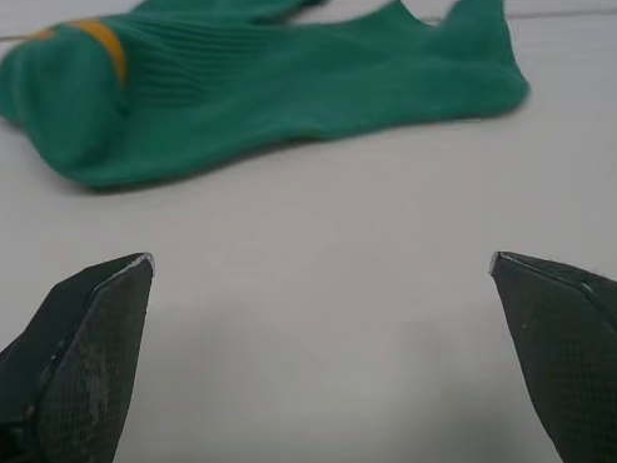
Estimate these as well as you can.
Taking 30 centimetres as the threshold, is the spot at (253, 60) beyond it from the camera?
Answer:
no
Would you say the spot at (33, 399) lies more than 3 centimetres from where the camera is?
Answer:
yes
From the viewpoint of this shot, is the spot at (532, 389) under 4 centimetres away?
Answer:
no
